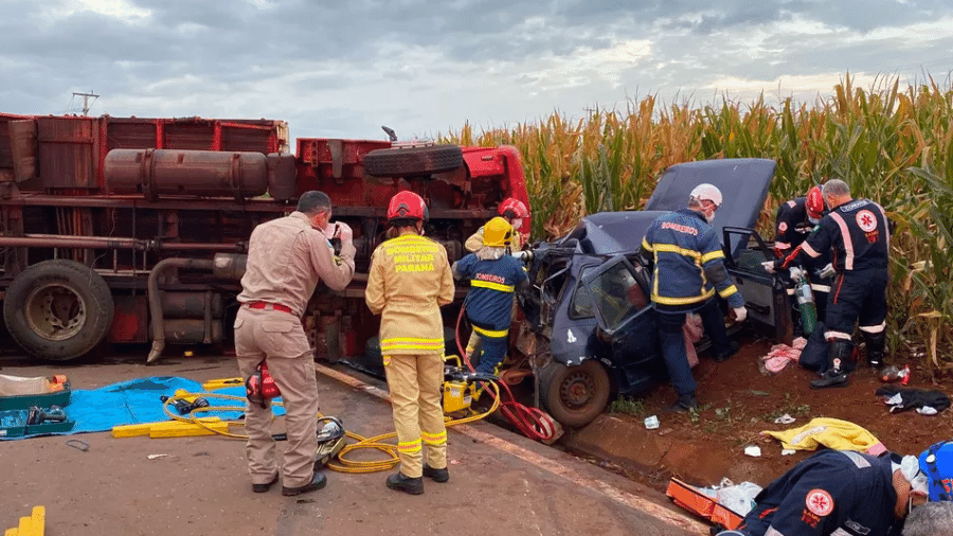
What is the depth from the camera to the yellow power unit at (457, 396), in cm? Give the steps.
Opposite edges: (456, 381), (456, 413)
Actual span across the view ≈ 28.1 cm
Span in pixels = 413 - 381 = 32 px
Focal length ≈ 900 px
Depth = focal length · actual span / span in pixels = 900 · 28.1 / 32 = 790.3 cm
